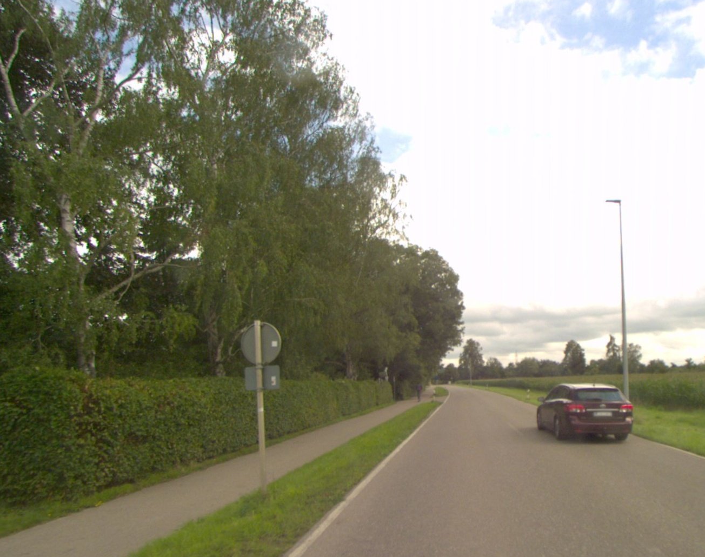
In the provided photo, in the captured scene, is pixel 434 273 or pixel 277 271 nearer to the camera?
pixel 277 271

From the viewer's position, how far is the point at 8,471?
10.1 metres

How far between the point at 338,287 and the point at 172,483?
49.2 ft

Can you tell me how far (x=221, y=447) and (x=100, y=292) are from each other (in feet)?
18.7

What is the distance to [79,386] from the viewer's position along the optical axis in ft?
36.0

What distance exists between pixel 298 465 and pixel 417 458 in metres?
4.57

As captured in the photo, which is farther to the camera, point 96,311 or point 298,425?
point 298,425

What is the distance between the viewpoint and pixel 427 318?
221 feet

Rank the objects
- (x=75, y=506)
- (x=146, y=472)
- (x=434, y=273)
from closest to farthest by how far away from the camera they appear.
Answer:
(x=75, y=506), (x=146, y=472), (x=434, y=273)

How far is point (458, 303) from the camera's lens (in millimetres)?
70999

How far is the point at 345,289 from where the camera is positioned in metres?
29.3

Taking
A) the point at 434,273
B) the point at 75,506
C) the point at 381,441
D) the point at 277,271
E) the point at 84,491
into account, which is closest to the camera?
the point at 75,506

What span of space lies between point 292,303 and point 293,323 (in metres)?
0.78

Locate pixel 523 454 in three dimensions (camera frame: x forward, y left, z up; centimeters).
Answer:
(982, -371, -375)

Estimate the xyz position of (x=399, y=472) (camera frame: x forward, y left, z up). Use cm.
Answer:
(869, -85, -354)

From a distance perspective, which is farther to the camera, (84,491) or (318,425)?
(318,425)

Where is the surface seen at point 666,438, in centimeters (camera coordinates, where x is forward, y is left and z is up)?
(1103, -821, -402)

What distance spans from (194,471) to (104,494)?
264cm

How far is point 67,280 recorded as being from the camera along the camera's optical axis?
41.9 ft

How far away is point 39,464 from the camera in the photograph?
9974 mm

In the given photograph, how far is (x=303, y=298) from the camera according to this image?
21676 millimetres

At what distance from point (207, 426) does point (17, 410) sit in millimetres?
4896

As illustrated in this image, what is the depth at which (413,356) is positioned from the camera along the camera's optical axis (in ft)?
185
